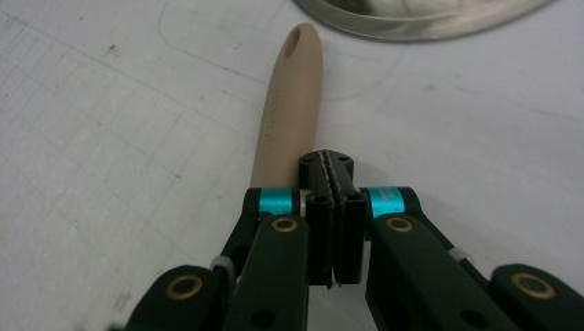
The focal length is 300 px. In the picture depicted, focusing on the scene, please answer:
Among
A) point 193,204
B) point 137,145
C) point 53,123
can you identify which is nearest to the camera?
point 193,204

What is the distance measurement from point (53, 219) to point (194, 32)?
12.1 cm

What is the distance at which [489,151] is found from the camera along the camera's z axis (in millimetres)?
98

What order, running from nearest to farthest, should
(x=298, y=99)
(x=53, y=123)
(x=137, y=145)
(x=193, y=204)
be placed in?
(x=298, y=99), (x=193, y=204), (x=137, y=145), (x=53, y=123)

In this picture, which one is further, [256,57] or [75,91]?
[75,91]

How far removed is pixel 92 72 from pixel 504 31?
21.0 centimetres

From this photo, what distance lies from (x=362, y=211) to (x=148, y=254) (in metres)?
0.099

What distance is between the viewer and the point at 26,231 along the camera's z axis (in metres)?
0.154

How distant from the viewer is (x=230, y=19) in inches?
6.15

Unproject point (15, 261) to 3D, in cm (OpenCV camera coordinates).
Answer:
(-13.8, 4.8, 14.9)

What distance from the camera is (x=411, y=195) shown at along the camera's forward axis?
3.03 inches

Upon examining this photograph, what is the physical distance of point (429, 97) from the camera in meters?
0.110

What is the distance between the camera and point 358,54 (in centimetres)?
12.6

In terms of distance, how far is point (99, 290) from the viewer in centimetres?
12.8

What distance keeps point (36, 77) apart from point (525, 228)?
0.273m

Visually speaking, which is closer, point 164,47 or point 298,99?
point 298,99

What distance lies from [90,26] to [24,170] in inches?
3.93

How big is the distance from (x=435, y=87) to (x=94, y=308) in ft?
0.541

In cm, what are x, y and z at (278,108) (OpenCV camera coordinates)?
(-0.4, -1.8, 9.5)

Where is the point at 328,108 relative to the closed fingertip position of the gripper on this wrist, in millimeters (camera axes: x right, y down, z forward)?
(6, -30, 10)

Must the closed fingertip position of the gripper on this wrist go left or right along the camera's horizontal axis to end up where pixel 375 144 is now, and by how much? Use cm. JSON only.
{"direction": "right", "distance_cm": 2.2}

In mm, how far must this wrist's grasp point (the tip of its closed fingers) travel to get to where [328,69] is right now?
50

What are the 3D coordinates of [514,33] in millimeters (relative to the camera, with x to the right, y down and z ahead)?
(81, -48, 108)

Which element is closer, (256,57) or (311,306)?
(311,306)

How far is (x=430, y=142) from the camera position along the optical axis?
105 mm

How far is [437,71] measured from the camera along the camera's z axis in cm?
11.3

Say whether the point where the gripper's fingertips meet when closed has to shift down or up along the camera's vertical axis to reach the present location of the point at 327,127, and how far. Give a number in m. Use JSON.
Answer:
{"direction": "up", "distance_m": 0.021}
